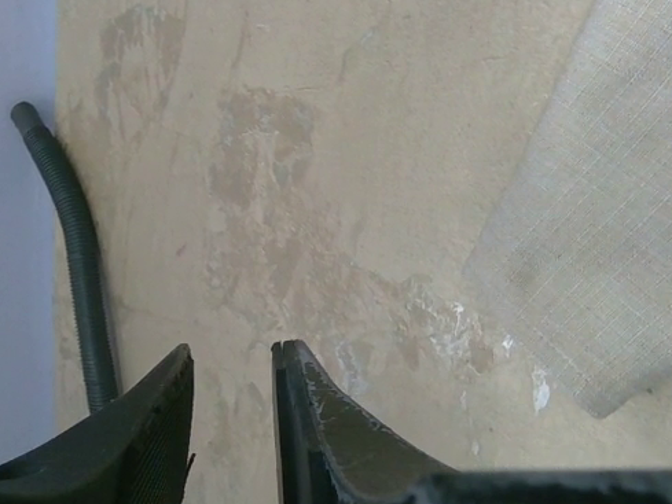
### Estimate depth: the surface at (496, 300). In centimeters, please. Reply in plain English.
From the lens, the surface at (496, 300) is about 23.7 cm away.

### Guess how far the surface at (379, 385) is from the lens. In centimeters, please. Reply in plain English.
The surface at (379, 385) has a depth from the camera of 31.3 cm.

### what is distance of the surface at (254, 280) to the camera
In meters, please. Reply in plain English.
The camera is separated from the surface at (254, 280) by 0.363 m.

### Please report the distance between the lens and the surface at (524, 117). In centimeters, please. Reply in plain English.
The estimated depth of the surface at (524, 117) from the camera is 25.6 cm.

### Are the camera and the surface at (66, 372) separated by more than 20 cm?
yep

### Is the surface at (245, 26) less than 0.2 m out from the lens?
nope

